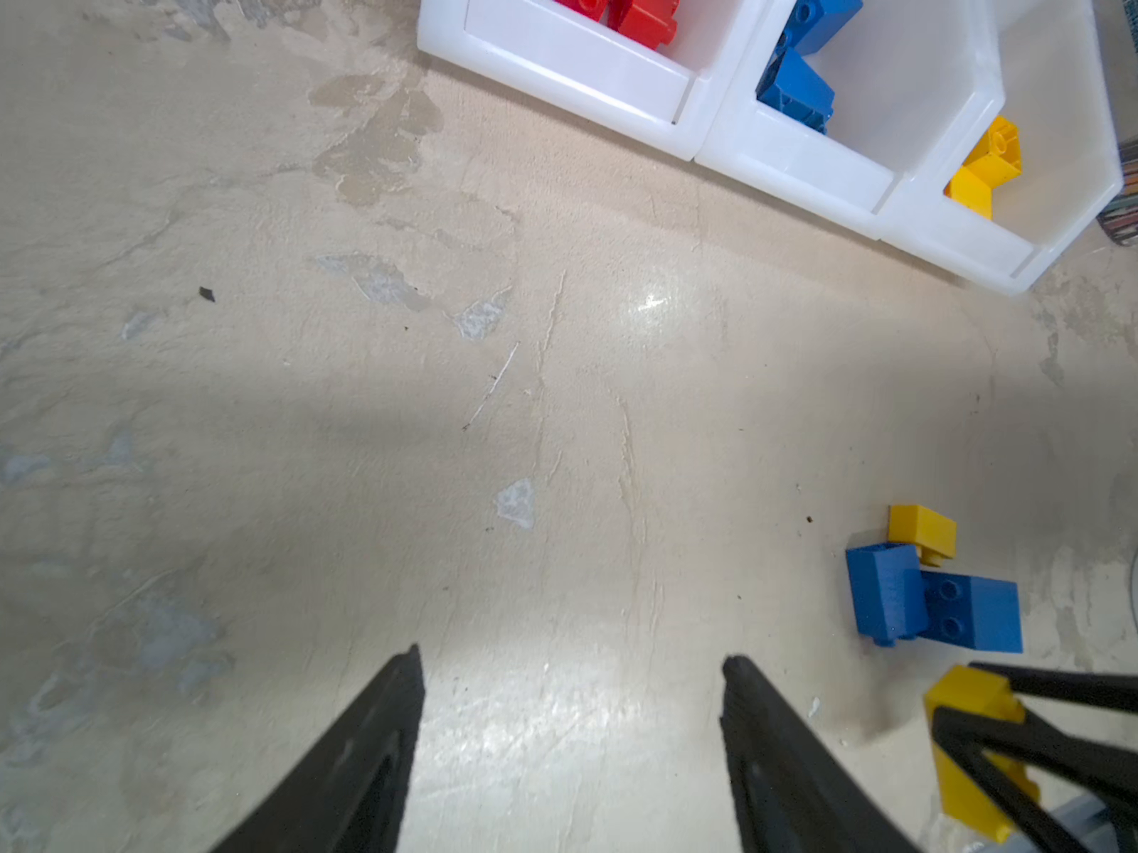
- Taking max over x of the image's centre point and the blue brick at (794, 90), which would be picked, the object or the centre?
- The object.
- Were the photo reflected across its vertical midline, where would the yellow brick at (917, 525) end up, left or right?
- Left.
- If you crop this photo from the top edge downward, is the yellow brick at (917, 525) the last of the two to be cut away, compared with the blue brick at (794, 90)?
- Yes.
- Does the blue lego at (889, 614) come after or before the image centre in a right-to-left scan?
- Before.
